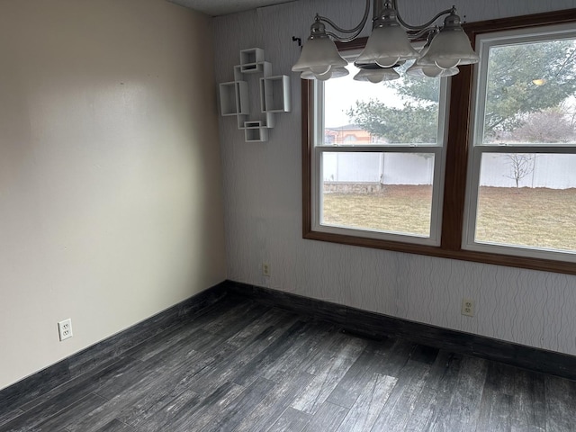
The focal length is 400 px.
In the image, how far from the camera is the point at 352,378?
8.04ft

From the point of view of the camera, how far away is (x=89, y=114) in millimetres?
2453

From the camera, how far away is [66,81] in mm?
2316

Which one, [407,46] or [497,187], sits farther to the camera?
[497,187]

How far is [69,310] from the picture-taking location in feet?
8.03

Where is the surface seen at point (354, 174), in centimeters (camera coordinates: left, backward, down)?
(-49, -297, -31)

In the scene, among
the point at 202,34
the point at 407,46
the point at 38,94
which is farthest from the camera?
the point at 202,34

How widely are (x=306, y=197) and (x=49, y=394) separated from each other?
6.80ft

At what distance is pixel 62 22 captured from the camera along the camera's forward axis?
2266mm

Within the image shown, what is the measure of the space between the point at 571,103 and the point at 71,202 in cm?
289

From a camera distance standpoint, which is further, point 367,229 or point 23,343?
point 367,229

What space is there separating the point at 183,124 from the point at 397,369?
7.55 feet

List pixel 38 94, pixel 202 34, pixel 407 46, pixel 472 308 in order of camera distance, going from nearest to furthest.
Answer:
pixel 407 46 < pixel 38 94 < pixel 472 308 < pixel 202 34

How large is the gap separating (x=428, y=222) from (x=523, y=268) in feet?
2.02

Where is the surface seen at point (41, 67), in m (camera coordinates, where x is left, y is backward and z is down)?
(1.34, -2.20, -0.81)

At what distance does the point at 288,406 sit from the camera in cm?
221

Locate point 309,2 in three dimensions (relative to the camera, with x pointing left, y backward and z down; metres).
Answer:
(-0.15, -2.85, -1.51)

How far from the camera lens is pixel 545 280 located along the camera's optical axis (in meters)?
2.40

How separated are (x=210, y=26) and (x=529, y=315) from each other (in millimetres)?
3110

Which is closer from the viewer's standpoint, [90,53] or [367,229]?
[90,53]

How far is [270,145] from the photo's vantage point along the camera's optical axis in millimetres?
3234

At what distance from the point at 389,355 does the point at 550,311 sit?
1.00 m

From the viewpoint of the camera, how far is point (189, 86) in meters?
3.13
